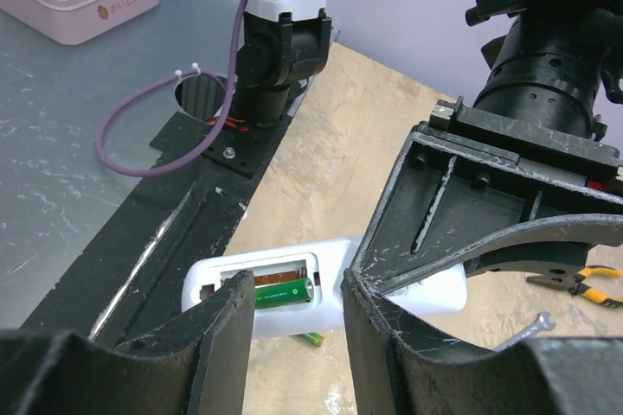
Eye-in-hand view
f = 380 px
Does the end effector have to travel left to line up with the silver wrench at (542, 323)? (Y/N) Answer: N
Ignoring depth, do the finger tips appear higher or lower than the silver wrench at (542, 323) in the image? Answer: higher
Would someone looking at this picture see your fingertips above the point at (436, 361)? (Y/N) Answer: Y
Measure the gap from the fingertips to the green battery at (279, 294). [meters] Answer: 0.033 m
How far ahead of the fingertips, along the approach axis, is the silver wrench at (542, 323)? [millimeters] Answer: 120 mm
